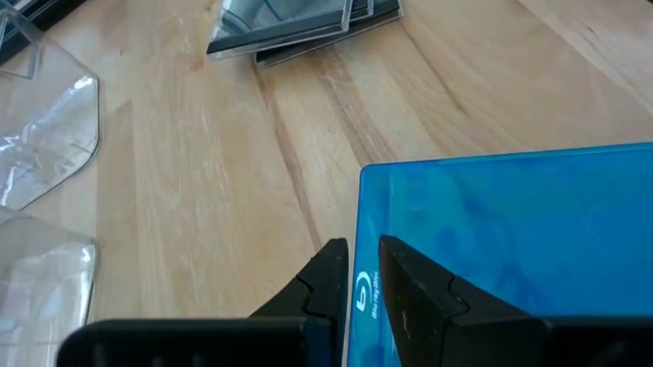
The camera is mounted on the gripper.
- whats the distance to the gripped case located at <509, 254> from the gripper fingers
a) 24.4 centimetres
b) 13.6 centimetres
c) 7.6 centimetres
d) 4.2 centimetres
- c
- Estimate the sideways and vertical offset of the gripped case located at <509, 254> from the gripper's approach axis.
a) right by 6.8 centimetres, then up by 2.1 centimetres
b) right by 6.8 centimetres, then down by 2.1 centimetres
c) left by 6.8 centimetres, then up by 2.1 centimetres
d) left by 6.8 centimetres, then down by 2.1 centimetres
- b
